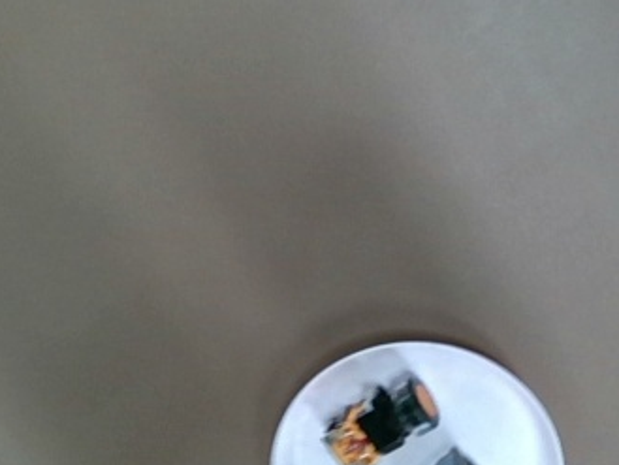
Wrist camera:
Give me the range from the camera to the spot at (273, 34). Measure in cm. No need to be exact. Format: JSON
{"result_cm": 44}

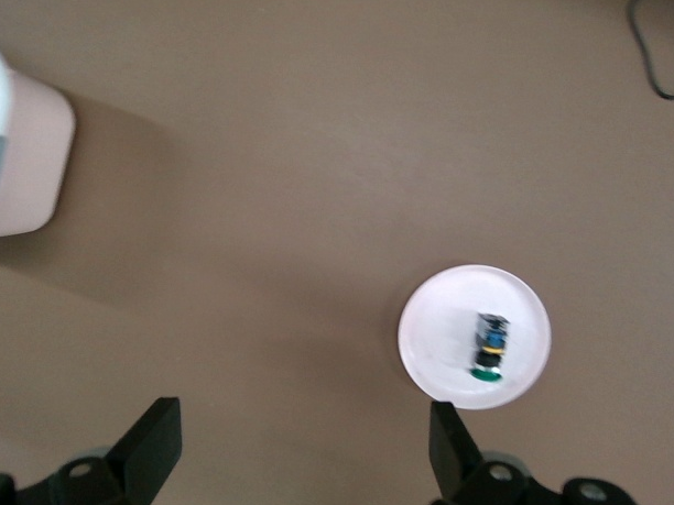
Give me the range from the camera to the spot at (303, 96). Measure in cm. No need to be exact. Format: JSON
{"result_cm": 54}

